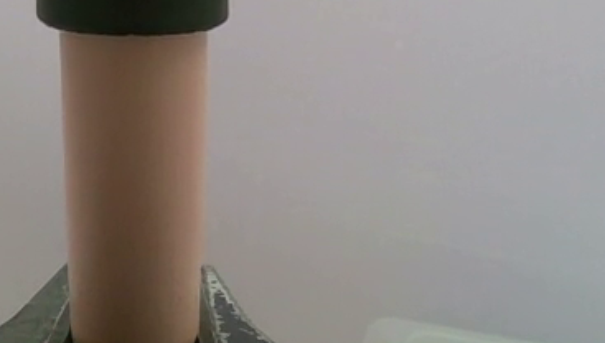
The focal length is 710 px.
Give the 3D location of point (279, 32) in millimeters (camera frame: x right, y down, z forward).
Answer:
(-18, -100, 515)

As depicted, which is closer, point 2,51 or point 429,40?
point 2,51

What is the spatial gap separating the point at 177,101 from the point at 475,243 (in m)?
0.47

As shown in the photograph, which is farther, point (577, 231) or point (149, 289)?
point (577, 231)

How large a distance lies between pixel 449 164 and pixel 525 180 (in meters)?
0.05

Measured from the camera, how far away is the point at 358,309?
55.6 cm

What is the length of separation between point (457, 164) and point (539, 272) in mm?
94

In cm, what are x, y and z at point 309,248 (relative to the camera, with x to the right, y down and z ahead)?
(0.3, 5.8, 55.1)

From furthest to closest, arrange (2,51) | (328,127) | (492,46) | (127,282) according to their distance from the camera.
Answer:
1. (328,127)
2. (492,46)
3. (2,51)
4. (127,282)

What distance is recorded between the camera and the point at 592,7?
0.47 meters

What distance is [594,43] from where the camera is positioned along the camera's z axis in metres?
0.48

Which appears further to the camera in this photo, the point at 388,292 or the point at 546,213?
the point at 388,292

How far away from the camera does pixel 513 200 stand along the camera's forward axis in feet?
1.70

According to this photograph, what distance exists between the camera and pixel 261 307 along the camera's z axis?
57.3 centimetres

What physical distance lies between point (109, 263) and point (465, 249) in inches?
18.30

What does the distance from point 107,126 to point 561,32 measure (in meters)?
0.45

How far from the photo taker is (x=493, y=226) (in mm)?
524

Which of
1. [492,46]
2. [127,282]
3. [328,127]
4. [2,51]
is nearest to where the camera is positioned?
[127,282]

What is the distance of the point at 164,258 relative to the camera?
0.09m

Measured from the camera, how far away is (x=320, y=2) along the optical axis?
1.659 feet

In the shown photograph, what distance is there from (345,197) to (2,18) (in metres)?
0.27

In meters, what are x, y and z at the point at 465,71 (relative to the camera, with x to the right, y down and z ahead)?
(0.106, -0.067, 0.501)

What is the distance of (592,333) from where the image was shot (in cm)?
52.7
